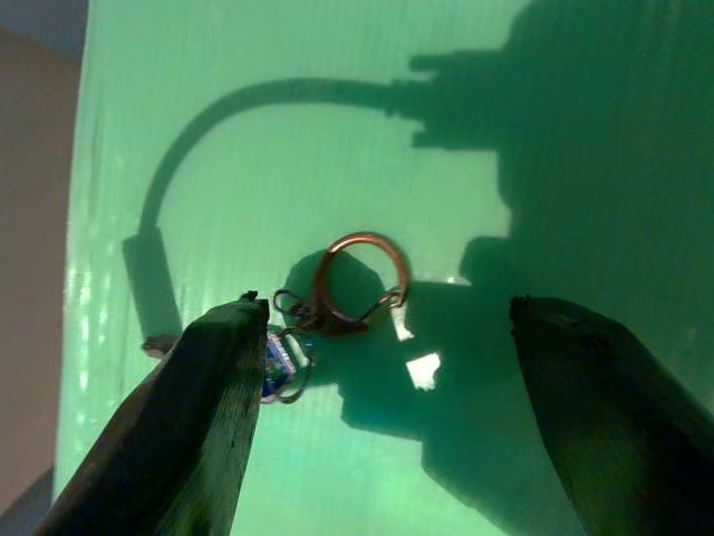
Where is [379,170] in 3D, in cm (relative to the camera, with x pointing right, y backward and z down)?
(0.5, -11.2, -2.4)

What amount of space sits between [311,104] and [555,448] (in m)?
0.095

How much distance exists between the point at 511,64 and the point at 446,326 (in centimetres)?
6.4

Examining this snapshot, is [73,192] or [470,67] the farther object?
[73,192]

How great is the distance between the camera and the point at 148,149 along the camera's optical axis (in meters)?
0.130

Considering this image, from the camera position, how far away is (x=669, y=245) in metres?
0.098

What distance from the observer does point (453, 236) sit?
109 millimetres

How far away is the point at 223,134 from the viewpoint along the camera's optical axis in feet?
0.404

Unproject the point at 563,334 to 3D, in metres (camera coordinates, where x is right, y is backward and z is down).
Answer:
(0.036, -0.078, 0.012)

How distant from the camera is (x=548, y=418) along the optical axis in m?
0.086

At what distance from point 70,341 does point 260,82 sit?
10.0cm

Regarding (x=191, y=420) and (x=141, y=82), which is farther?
(x=141, y=82)

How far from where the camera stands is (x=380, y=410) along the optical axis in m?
0.119

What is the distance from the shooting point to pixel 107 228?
135mm

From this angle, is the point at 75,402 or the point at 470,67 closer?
the point at 470,67

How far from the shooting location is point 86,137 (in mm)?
131

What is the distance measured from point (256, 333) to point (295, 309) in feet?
0.113
